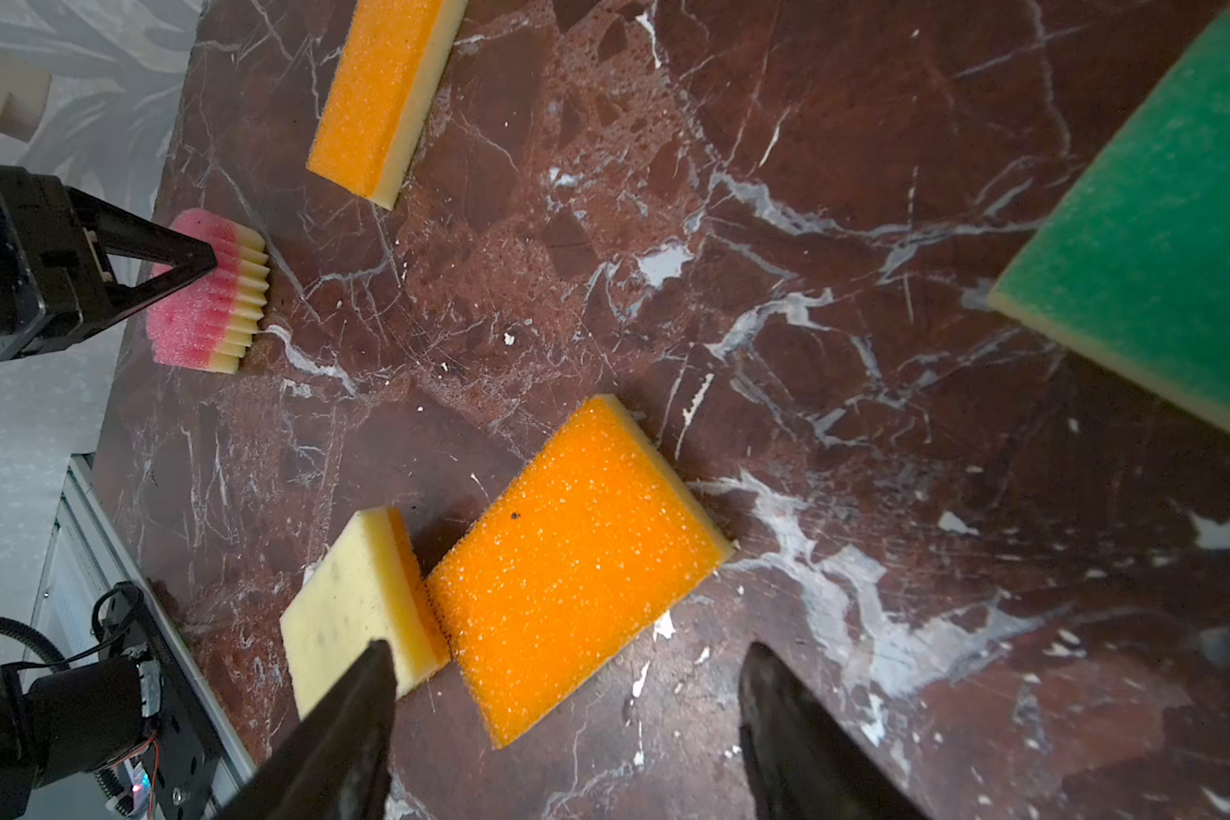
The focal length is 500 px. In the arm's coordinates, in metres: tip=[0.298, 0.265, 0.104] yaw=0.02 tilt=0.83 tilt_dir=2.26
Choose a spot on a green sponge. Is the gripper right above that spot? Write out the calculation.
Green sponge: at (1153, 274)
Going straight down, the gripper lands at: (700, 584)
Gap right in the image ≈ 0.104 m
Gap up in the image ≈ 0.074 m
Image right, in the arm's axes = (cos(yaw), sin(yaw)) = (cos(0.02), sin(0.02)) = (1.000, 0.020)
Image up, in the arm's axes = (-sin(yaw), cos(yaw)) = (-0.020, 1.000)
Move = gap right × image right + gap up × image up = 0.104 × (1.000, 0.020) + 0.074 × (-0.020, 1.000) = (0.103, 0.076) m
New position = tip + move = (0.298, 0.265) + (0.103, 0.076) = (0.401, 0.341) m
Distance to move = √(0.103² + 0.076²) = 0.128 m
Lined up (within 0.02 m)? 0.128 ≥ 0.02, so no
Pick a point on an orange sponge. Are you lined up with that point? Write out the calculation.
Orange sponge: at (596, 538)
Going straight down, the gripper lands at: (700, 584)
Gap right in the image ≈ -0.037 m
Gap up in the image ≈ 0.010 m
Image right, in the arm's axes = (cos(yaw), sin(yaw)) = (cos(0.02), sin(0.02)) = (1.000, 0.020)
Image up, in the arm's axes = (-sin(yaw), cos(yaw)) = (-0.020, 1.000)
Move = gap right × image right + gap up × image up = -0.037 × (1.000, 0.020) + 0.010 × (-0.020, 1.000) = (-0.037, 0.009) m
New position = tip + move = (0.298, 0.265) + (-0.037, 0.009) = (0.261, 0.274) m
Distance to move = √((-0.037)² + 0.009²) = 0.038 m
Lined up (within 0.02 m)? 0.038 ≥ 0.02, so no
